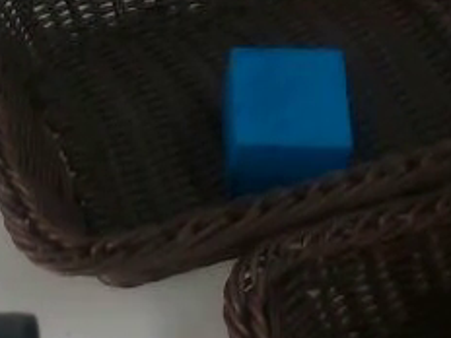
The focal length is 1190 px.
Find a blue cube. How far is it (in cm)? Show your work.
Position in the image: (288, 117)
Edges: (224, 122), (348, 117)
Apparent size = √((348 − 224)² + (122 − 117)²) = 124 px
True size ≈ 5.2 cm
Distance = focal length × true size / apparent size = 1190 × 5.2 / 124 = 49.9 cm
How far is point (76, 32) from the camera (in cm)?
60.7
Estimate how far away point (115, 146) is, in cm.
56.6
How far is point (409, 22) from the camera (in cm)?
60.1
